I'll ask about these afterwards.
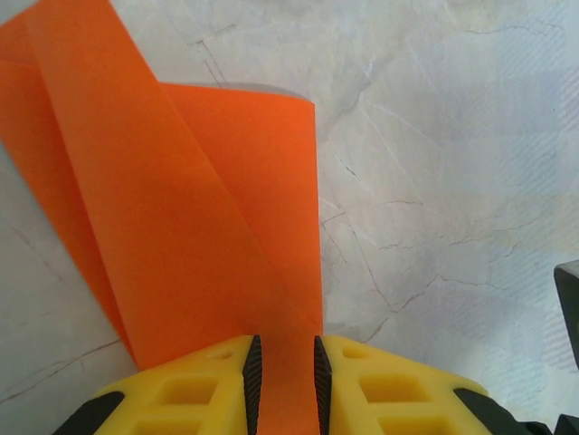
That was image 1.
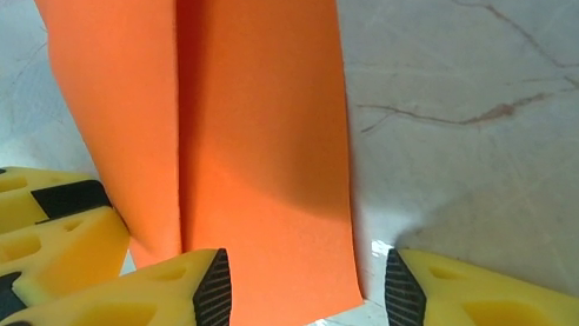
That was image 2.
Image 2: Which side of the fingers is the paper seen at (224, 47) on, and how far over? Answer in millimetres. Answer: left: 17 mm
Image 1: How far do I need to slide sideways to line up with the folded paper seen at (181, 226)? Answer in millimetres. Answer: left: 24 mm
